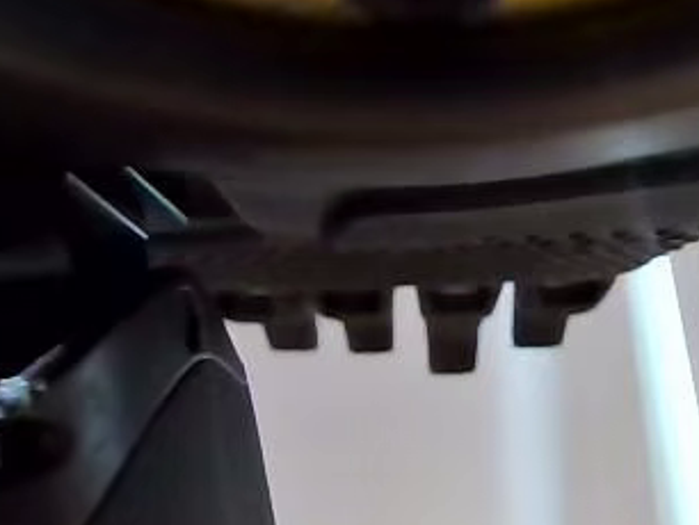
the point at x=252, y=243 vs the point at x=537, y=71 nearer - the point at x=537, y=71
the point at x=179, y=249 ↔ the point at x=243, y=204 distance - 0.6in
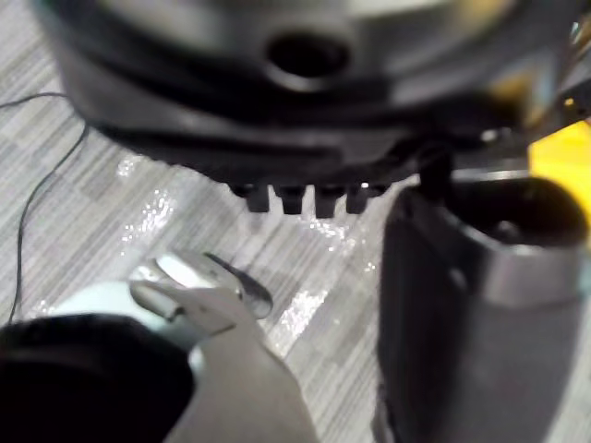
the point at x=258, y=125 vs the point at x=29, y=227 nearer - the point at x=258, y=125
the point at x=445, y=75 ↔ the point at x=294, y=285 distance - 23.7in
